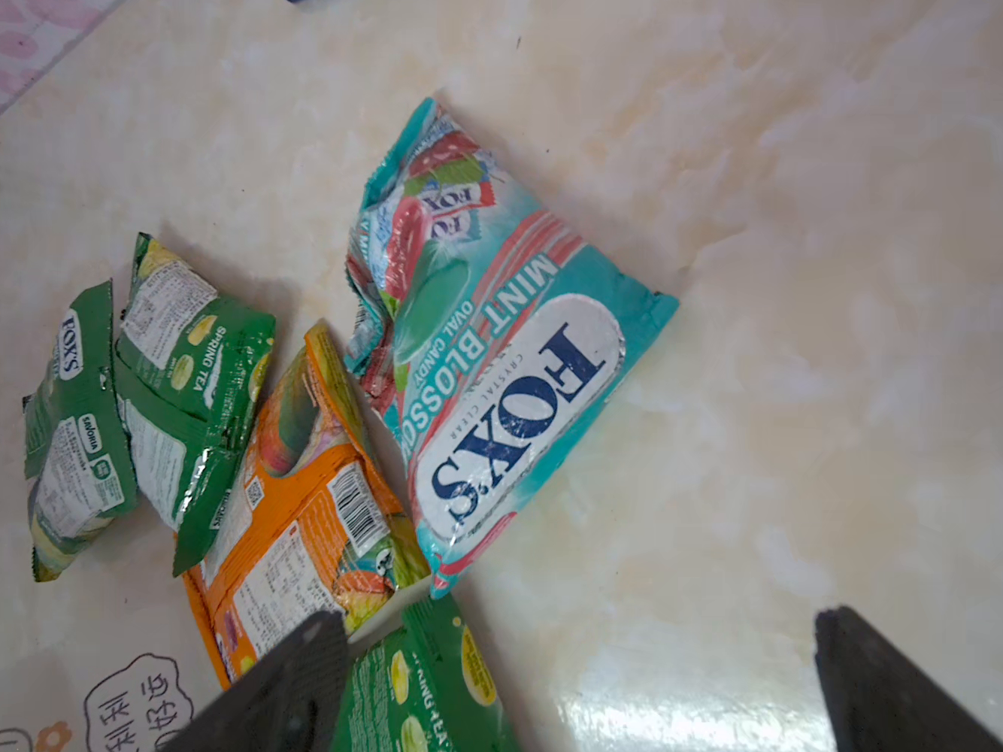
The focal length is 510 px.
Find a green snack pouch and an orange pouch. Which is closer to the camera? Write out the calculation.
Green snack pouch: at (77, 456), depth ≈ 29.7 cm
Orange pouch: at (313, 547), depth ≈ 22.3 cm
Compare the depths: 22.3 < 29.7
Answer: orange pouch
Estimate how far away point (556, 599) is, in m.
0.205
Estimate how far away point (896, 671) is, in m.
0.074
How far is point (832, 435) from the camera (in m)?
0.166
